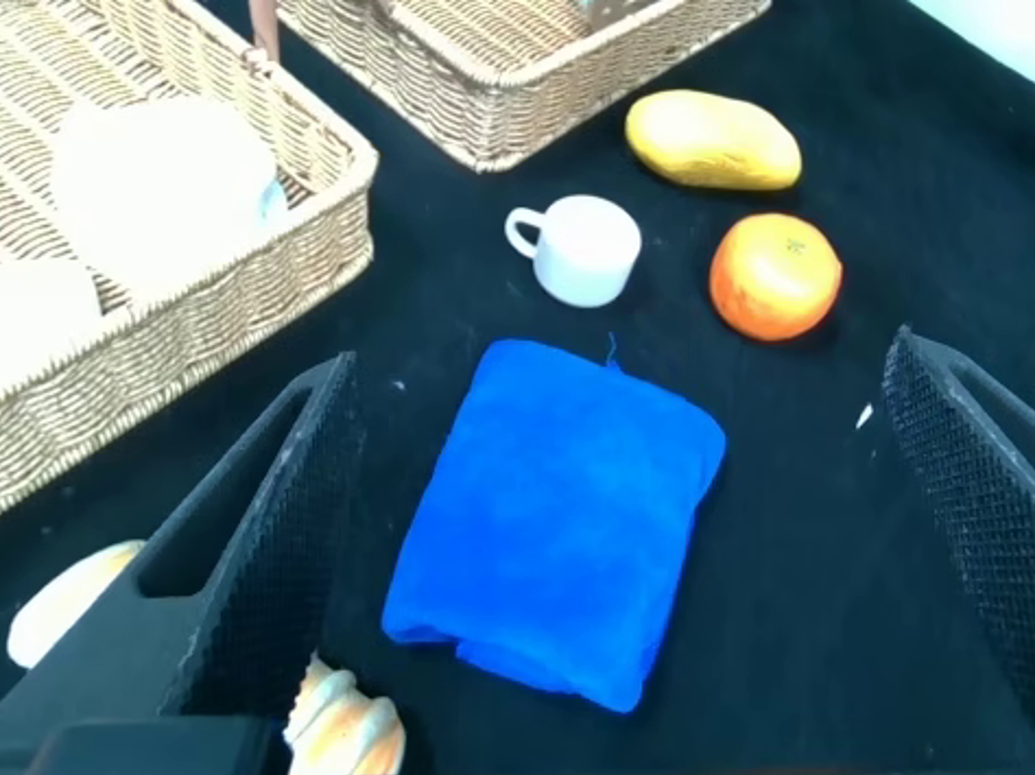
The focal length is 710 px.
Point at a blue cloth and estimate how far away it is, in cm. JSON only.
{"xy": [540, 564], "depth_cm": 28.2}
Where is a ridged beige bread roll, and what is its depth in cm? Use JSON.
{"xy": [346, 732], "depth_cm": 24.0}
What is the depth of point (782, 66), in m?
0.599
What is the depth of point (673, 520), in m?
0.314
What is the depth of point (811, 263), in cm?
39.6
